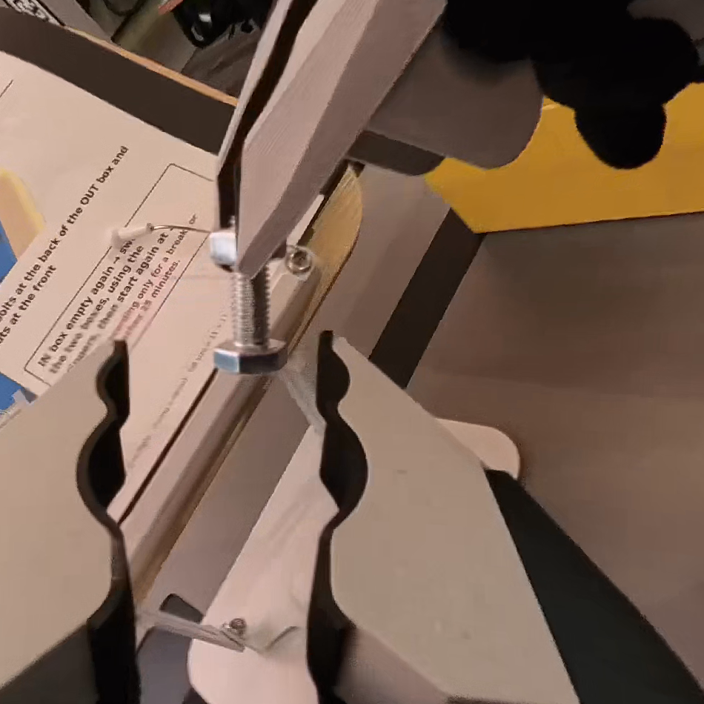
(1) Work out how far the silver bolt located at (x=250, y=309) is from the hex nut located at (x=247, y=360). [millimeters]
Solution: 12 millimeters
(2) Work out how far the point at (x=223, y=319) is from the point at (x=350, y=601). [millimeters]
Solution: 205 millimeters
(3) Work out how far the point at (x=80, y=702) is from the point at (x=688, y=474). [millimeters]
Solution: 306 millimeters
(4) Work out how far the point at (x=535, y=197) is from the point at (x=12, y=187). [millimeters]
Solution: 319 millimeters
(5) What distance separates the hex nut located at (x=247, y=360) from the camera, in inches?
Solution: 5.7 inches
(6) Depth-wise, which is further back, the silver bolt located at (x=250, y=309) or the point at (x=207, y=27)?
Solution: The point at (x=207, y=27)
